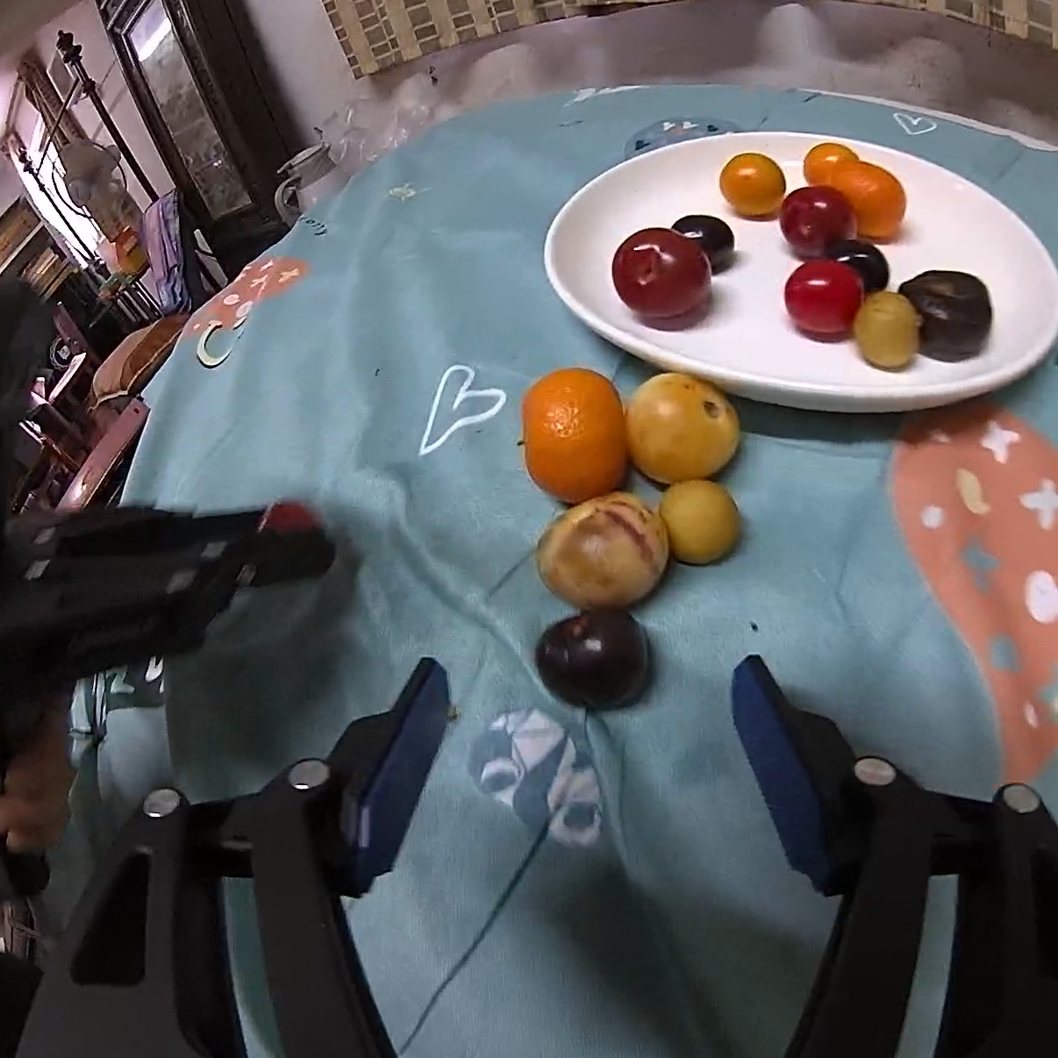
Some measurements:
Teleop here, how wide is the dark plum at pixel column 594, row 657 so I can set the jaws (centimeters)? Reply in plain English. From the image, the width of the dark plum at pixel column 594, row 657 is estimated at 3.2 cm.
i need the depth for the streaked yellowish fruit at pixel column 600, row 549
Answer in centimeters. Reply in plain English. From where the picture was taken, the streaked yellowish fruit at pixel column 600, row 549 is about 14.8 cm away.
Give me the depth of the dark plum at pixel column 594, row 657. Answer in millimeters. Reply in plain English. The dark plum at pixel column 594, row 657 lies at roughly 142 mm from the camera.
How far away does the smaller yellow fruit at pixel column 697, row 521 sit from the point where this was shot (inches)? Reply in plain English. Along the camera's viewing axis, the smaller yellow fruit at pixel column 697, row 521 is 6.3 in out.
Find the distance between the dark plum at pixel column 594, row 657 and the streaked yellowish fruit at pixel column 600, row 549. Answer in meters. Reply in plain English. Measured point to point, the dark plum at pixel column 594, row 657 and the streaked yellowish fruit at pixel column 600, row 549 are 0.029 m apart.
